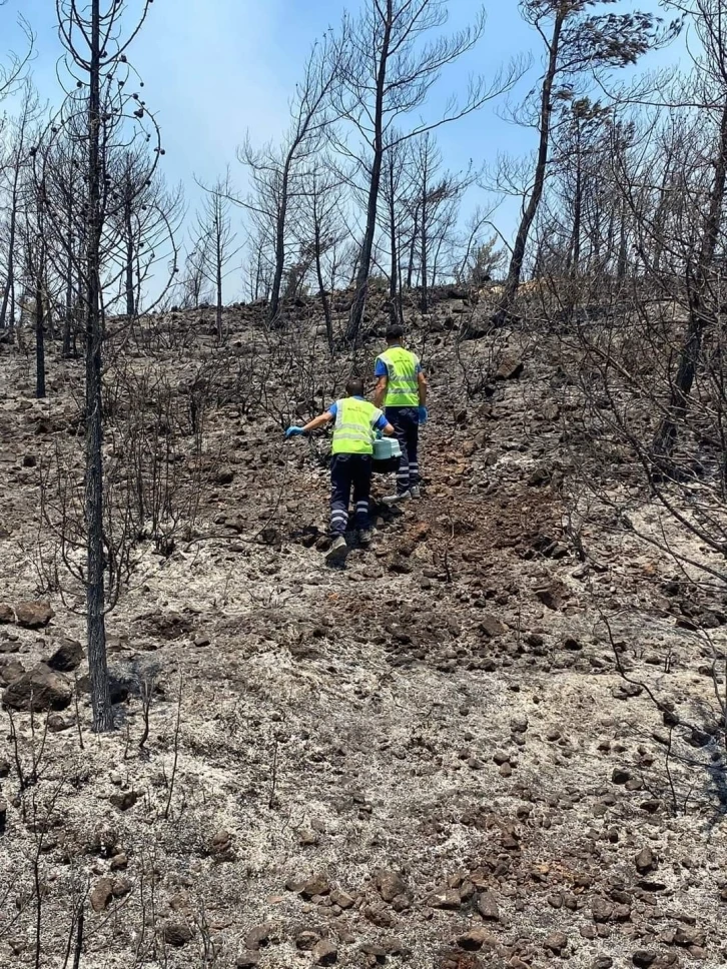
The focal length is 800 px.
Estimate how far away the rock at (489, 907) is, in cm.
360.5
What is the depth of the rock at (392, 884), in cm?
372.9
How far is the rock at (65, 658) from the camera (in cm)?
514.8
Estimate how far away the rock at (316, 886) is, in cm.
370.9
